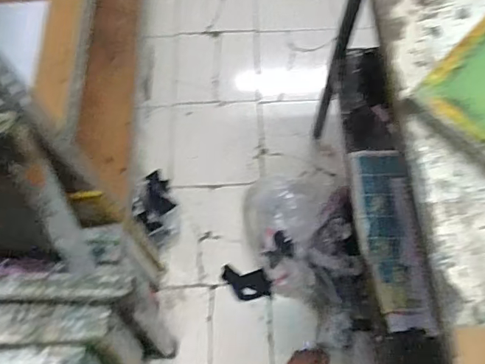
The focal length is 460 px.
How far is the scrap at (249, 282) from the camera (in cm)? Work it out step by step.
Opposite edges: (221, 278), (271, 284)
True size ≈ 14.7 cm
Size in pixels = √((271 - 221)² + (284 - 278)²) = 50 px
Distance from the camera = focal length · true size / size in pixels = 460 · 14.7 / 50 = 135.2 cm
